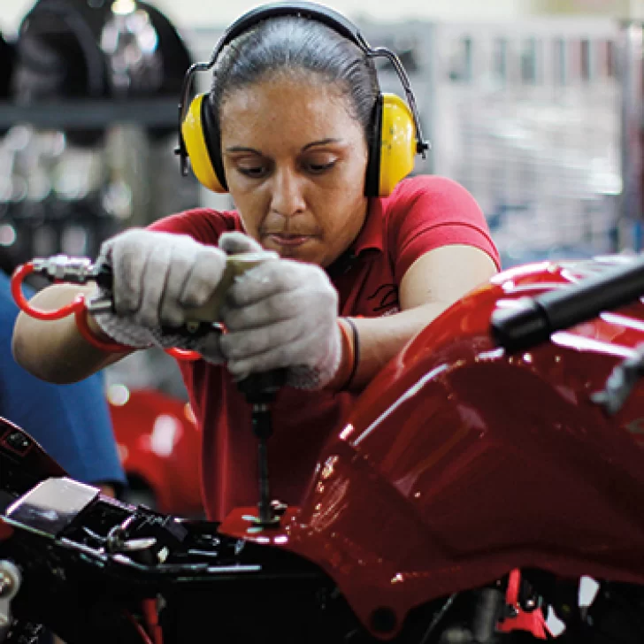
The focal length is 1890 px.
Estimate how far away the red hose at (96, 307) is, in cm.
153.6
